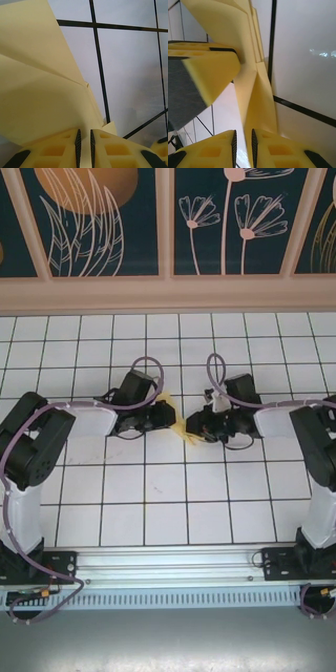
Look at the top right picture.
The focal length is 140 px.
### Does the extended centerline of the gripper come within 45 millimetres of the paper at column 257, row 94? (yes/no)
Yes.

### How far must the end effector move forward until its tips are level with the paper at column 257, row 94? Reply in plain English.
The forward distance from the fingertips along the tool axis to the paper at column 257, row 94 is 23 millimetres.

